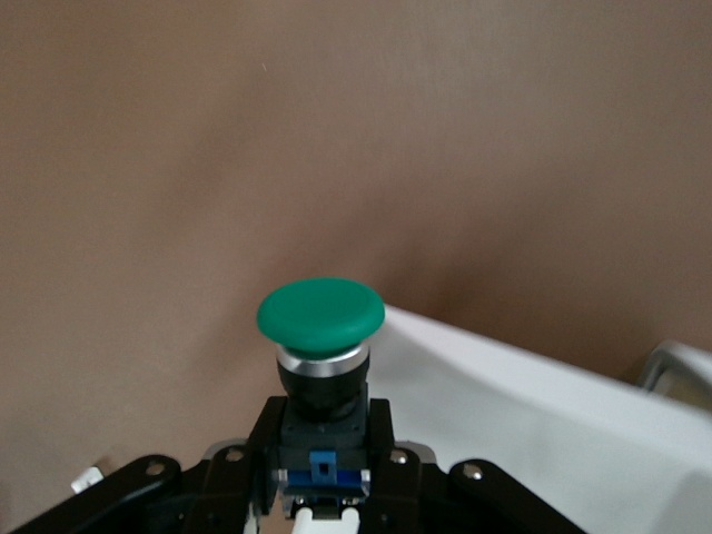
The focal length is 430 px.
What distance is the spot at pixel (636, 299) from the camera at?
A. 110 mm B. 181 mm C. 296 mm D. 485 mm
C

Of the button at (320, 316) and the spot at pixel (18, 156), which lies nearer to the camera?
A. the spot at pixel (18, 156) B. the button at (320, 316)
B

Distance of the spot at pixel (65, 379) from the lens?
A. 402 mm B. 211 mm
A

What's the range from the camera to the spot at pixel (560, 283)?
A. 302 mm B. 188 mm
A

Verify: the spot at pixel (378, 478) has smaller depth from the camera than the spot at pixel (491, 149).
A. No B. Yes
B

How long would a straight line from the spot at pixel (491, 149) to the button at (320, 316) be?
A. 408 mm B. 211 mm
B

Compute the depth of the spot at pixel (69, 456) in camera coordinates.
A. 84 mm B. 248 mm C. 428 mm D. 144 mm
C

